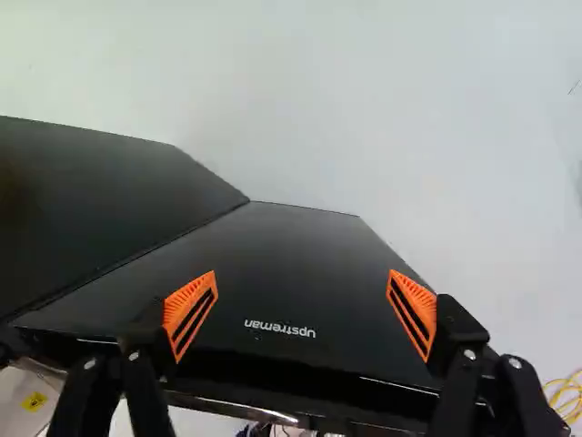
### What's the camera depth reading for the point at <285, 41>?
About 774 millimeters

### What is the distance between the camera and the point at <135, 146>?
About 664 millimeters

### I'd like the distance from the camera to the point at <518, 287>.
About 953 millimeters

